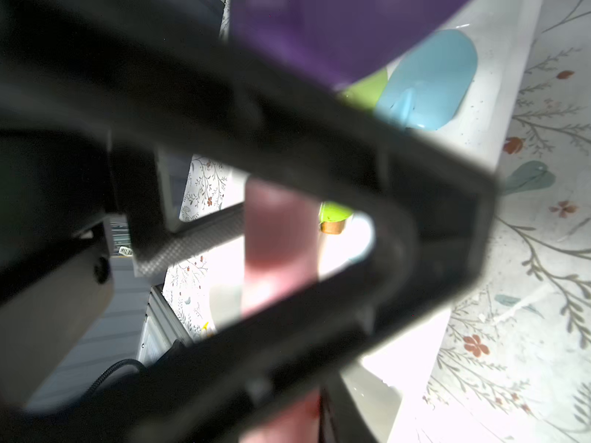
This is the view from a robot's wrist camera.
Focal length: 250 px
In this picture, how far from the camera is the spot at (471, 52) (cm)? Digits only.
20.4
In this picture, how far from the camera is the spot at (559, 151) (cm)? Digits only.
17.1
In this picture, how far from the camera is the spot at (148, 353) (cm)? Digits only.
59.2
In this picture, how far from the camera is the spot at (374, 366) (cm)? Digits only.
23.1
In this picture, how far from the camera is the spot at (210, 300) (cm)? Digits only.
30.3
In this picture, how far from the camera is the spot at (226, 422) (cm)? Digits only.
4.0
